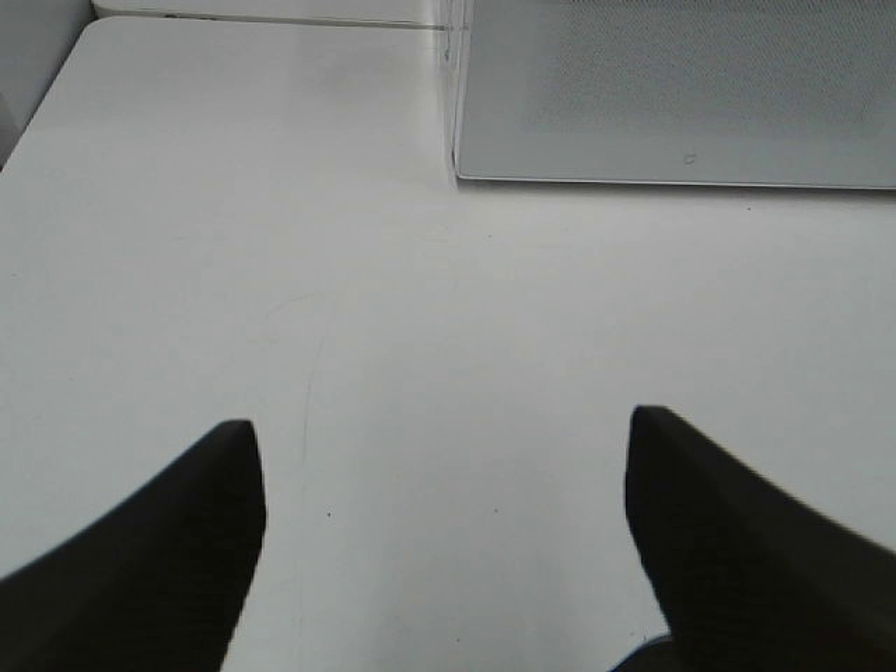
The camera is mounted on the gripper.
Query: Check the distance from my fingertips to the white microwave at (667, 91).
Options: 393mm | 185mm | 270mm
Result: 393mm
